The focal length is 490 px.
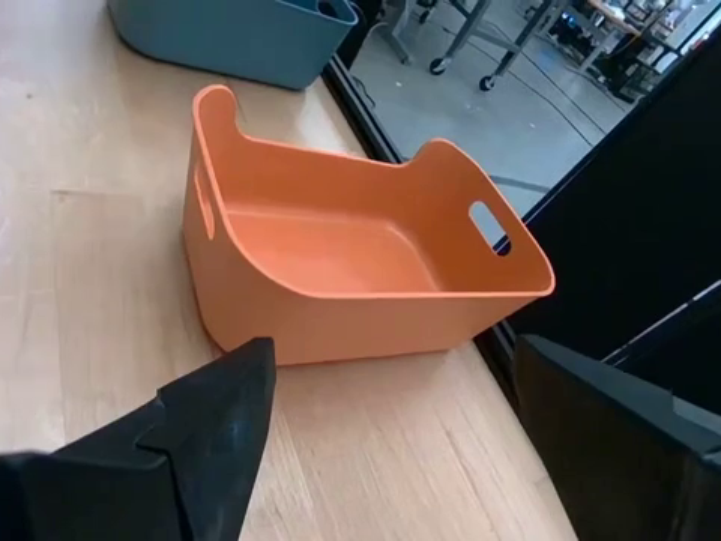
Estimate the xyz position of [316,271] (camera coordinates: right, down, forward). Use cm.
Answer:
(-2.9, 0.0, 31.2)

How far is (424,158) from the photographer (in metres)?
0.354

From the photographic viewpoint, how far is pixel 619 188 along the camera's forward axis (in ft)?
4.181

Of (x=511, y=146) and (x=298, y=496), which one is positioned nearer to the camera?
(x=298, y=496)

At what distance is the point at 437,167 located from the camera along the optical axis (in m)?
0.355

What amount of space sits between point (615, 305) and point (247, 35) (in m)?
1.145

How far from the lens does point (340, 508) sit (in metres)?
0.219

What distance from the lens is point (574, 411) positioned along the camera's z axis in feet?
0.268

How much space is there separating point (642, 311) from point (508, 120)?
279.5 cm

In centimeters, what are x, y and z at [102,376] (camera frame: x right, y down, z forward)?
(-11.2, 4.6, 20.7)

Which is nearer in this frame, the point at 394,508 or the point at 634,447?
the point at 634,447

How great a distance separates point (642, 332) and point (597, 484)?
1270 mm

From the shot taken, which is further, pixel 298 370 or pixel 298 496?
pixel 298 370

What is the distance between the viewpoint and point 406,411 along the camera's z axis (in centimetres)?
27.5

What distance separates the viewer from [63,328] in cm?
21.2

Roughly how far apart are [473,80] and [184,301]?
13.387ft

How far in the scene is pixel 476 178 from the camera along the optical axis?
13.60 inches
